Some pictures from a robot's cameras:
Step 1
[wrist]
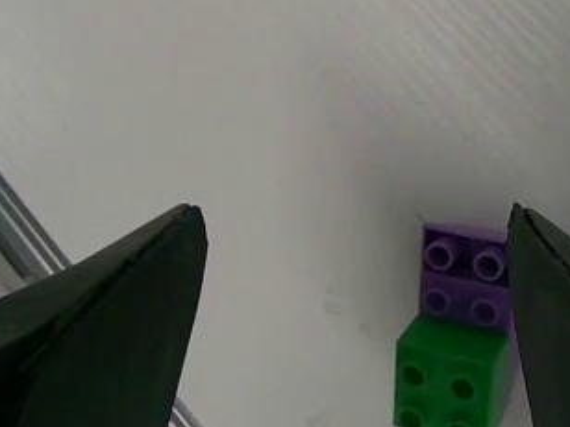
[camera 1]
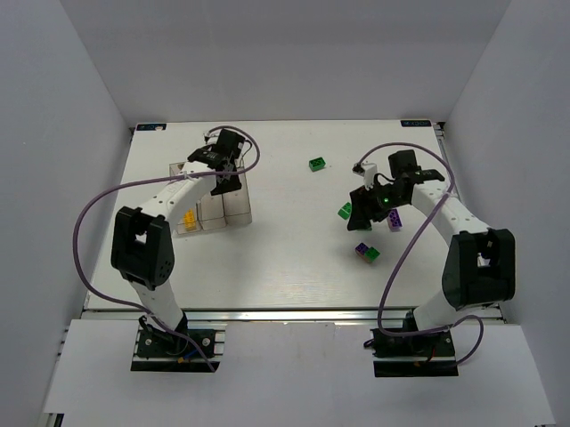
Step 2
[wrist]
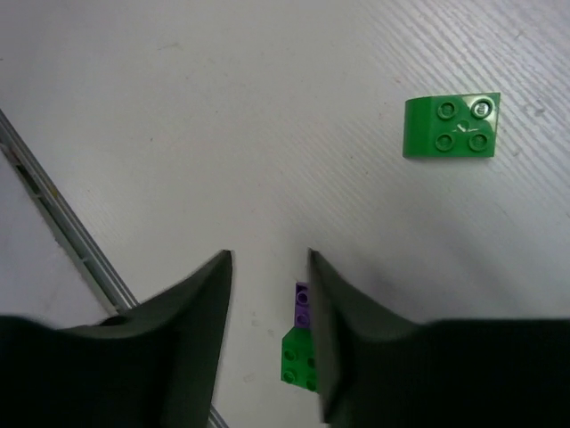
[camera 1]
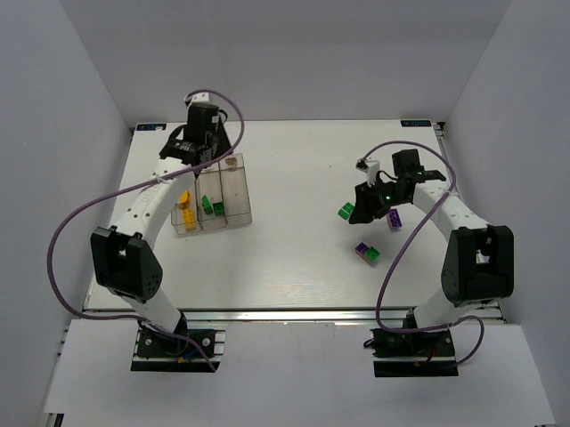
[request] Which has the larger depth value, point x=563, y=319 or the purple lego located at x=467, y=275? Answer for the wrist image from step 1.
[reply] the purple lego located at x=467, y=275
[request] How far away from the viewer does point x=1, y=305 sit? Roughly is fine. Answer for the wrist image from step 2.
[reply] approx. 18 inches
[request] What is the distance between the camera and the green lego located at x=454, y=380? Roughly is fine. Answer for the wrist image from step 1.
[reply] approx. 9 inches
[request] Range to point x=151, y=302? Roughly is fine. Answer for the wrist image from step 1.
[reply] approx. 5 inches
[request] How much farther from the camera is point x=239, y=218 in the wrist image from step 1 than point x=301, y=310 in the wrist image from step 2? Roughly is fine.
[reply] 2 inches
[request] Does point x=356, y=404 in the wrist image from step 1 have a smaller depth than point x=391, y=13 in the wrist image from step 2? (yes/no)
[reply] no
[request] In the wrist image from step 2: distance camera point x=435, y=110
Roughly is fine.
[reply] approx. 7 inches
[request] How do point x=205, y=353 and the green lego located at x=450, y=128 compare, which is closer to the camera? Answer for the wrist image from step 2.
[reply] point x=205, y=353
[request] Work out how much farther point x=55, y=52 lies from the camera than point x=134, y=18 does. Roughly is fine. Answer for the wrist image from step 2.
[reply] approx. 2 inches
